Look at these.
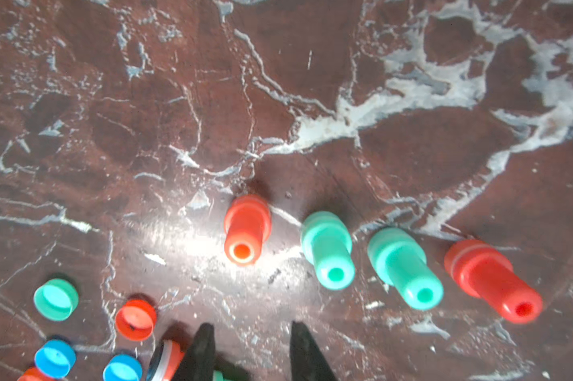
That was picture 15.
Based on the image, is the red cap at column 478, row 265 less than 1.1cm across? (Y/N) N
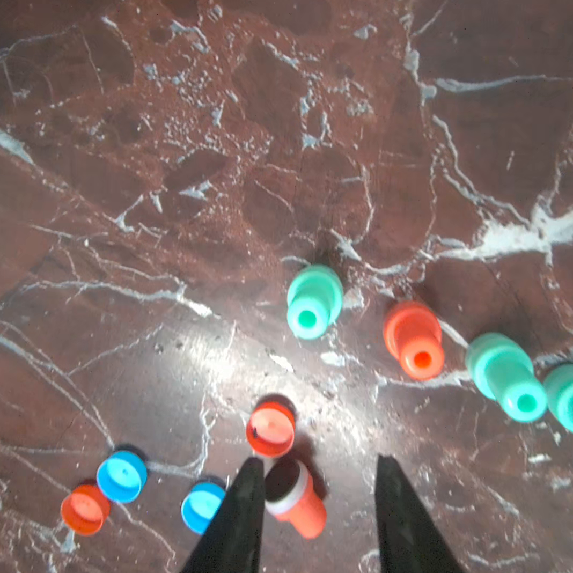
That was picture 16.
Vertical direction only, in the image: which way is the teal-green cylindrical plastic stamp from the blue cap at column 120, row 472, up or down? up
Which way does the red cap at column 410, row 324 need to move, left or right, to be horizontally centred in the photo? left
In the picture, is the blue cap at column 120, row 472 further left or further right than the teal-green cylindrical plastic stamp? left
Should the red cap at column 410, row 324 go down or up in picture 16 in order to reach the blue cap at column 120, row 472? down
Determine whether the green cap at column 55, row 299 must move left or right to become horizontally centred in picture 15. right
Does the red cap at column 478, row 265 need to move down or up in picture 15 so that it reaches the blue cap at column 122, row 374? down
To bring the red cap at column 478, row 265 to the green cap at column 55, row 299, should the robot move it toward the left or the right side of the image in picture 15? left
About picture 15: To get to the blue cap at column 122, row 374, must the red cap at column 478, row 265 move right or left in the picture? left
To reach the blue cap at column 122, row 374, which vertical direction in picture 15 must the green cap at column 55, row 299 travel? down
